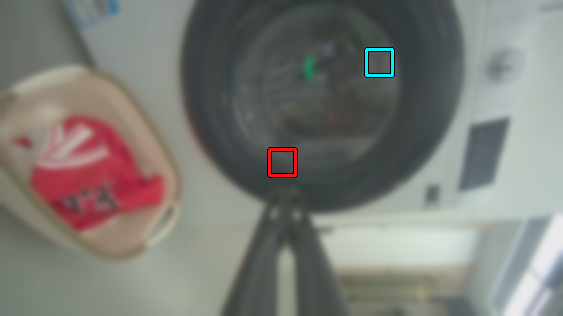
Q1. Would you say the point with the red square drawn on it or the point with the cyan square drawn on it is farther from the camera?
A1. I think the point with the red square drawn on it.

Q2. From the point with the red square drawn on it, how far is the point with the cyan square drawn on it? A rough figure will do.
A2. About 26 cm apart.

